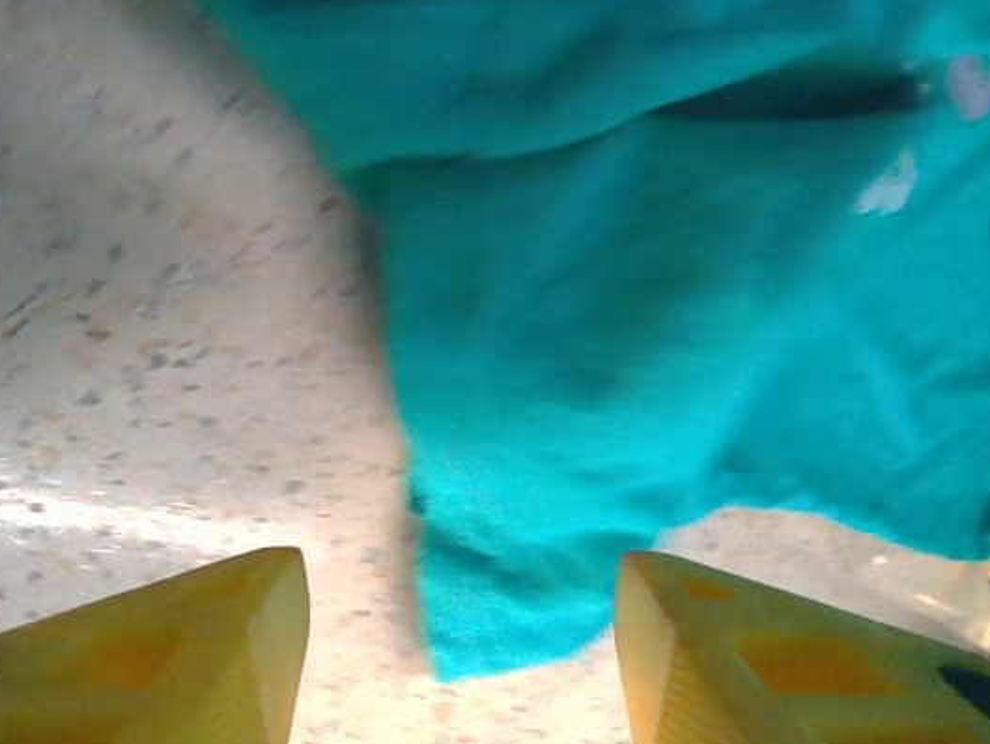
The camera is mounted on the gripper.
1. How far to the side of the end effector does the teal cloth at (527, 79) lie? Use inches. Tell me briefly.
0.4 inches to the right, approximately.
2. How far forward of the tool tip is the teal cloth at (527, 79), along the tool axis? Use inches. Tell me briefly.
Approximately 1.9 inches.
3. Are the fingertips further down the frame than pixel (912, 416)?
Yes.
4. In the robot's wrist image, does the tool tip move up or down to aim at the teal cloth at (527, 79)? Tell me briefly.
In the picture, up.
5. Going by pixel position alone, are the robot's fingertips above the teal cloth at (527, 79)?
No.
